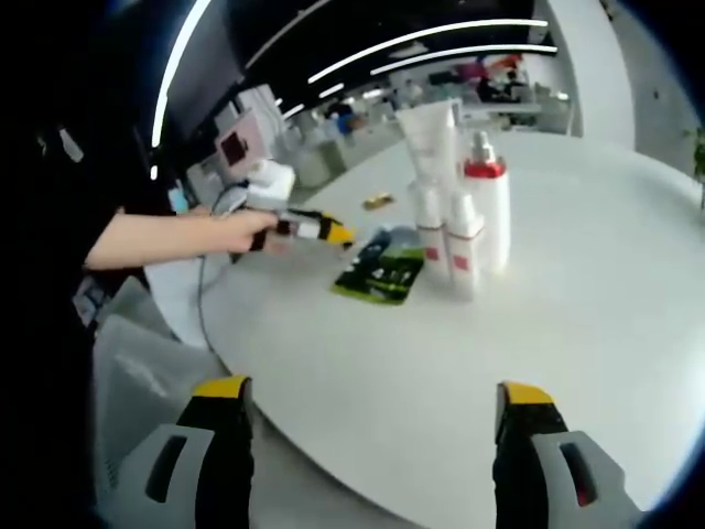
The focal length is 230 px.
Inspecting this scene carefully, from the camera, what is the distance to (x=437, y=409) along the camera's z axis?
0.527 ft

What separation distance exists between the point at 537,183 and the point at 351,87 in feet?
16.352

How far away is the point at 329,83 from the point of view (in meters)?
3.586

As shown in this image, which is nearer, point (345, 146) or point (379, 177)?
point (379, 177)

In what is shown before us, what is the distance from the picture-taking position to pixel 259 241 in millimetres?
351

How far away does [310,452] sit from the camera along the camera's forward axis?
6.33 inches

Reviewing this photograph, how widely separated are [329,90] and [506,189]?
17.305 feet

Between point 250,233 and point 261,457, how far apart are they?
11.79 inches

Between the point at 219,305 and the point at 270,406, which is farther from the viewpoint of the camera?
the point at 219,305

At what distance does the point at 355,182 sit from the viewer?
2.245 feet

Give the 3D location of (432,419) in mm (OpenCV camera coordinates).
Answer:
(52, 114, 156)

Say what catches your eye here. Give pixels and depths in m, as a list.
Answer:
- upright tube [430, 138]: 0.185 m
- green pouch [380, 270]: 0.311 m
- red-capped bottle [486, 209]: 0.187 m

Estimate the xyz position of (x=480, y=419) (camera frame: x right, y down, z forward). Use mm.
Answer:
(88, 110, 140)

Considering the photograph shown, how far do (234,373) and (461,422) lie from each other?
0.280 meters

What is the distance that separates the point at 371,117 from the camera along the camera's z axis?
2.836 meters

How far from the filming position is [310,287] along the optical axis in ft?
1.134

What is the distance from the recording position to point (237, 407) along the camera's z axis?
0.239 ft

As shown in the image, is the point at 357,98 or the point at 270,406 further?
the point at 357,98
